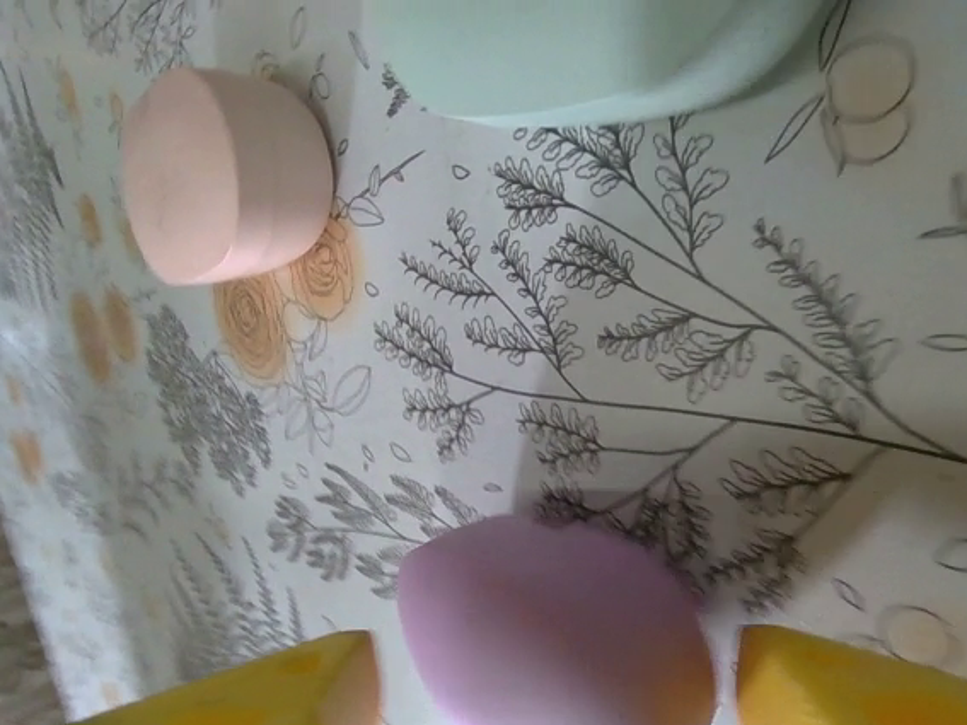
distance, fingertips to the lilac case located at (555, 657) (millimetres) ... 6
